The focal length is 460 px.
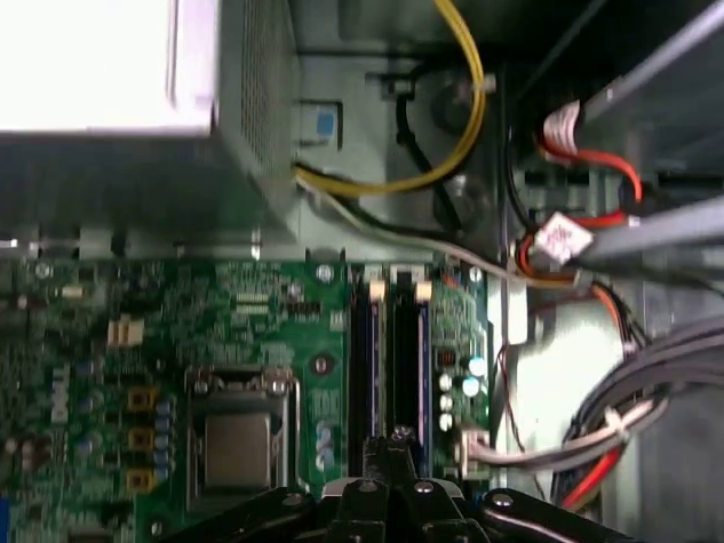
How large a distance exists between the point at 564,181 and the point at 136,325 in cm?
21.9

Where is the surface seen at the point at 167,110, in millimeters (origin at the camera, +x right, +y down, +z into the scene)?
(-33, -28, 77)

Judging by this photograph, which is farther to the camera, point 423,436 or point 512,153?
point 512,153

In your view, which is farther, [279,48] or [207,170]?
[279,48]

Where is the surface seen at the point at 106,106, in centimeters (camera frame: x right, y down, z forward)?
(-4.3, -2.8, 7.7)

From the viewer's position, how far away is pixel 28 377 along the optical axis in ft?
0.68

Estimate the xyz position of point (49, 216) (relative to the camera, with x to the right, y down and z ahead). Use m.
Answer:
(-0.107, -0.019, 0.154)

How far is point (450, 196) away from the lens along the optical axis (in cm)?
23.4

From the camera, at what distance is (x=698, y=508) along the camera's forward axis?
236 mm

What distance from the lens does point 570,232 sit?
0.14 metres

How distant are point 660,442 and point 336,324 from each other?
18.4 cm

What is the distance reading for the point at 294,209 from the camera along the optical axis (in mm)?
204

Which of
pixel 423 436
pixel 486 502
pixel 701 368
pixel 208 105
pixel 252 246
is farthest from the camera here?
pixel 252 246

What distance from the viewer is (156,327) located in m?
0.21

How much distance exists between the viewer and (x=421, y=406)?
19.5 cm

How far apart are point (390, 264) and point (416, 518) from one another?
5.49 inches

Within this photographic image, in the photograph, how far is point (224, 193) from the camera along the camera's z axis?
123 millimetres

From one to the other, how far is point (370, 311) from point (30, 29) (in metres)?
0.16

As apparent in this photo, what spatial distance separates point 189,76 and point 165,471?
0.18 metres

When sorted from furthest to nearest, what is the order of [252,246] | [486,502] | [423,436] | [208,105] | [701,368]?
1. [252,246]
2. [423,436]
3. [701,368]
4. [486,502]
5. [208,105]

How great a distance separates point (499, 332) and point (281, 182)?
0.13m

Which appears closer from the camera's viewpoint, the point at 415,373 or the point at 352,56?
the point at 415,373

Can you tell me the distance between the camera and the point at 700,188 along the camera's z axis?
9.23 inches
